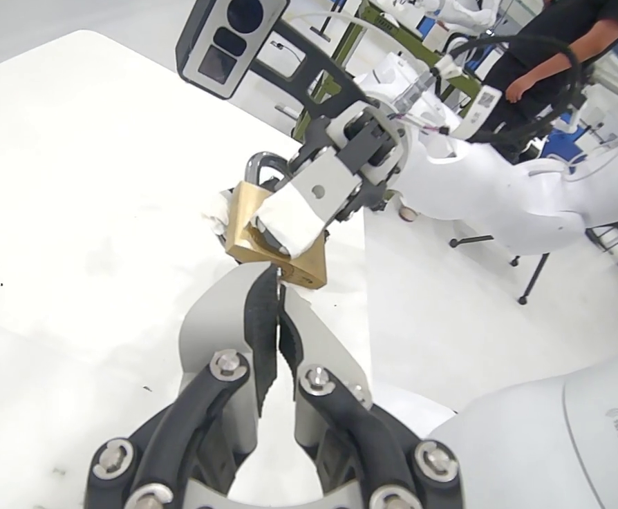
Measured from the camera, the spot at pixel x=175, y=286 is 337 millimeters away.
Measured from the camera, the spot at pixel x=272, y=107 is 2311 millimeters away.
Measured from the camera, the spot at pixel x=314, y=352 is 95 millimeters away.
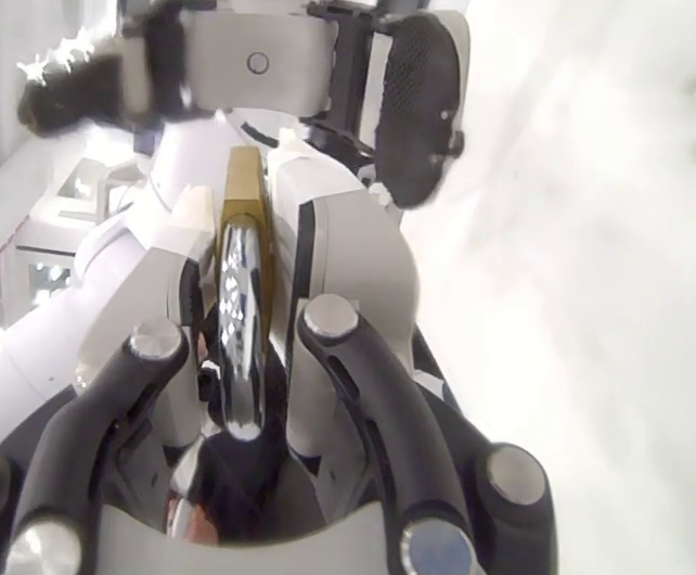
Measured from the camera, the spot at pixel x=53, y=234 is 5404 millimeters away.
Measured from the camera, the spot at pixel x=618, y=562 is 295 millimeters away.
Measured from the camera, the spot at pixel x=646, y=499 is 279 millimeters away.
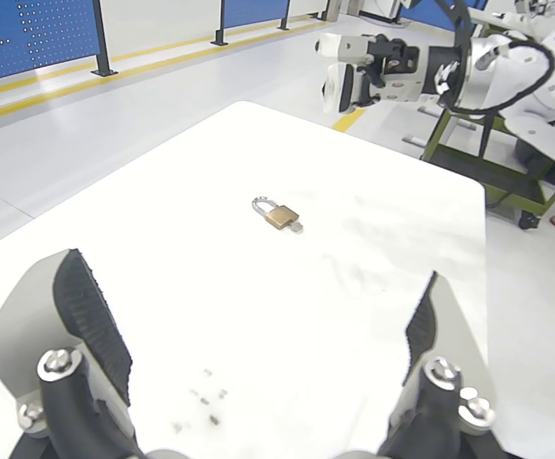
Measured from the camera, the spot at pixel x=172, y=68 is 2774 millimeters away.
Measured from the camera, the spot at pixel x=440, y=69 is 349 millimeters away.
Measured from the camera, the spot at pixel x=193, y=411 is 284 millimeters away.
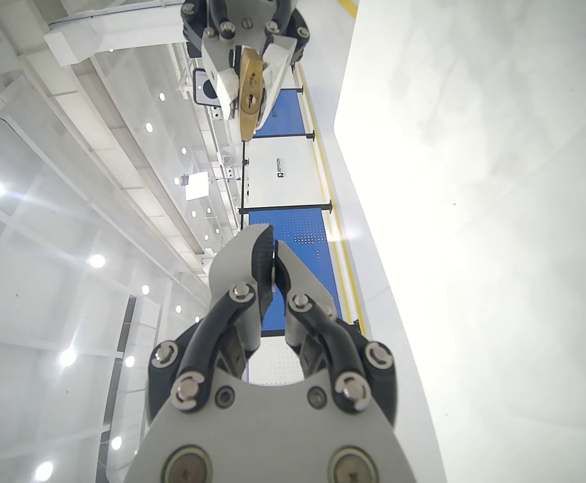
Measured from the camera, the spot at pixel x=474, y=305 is 241 millimeters away.
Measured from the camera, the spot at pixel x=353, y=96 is 536 millimeters away.
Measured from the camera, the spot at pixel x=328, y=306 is 88 millimeters away.
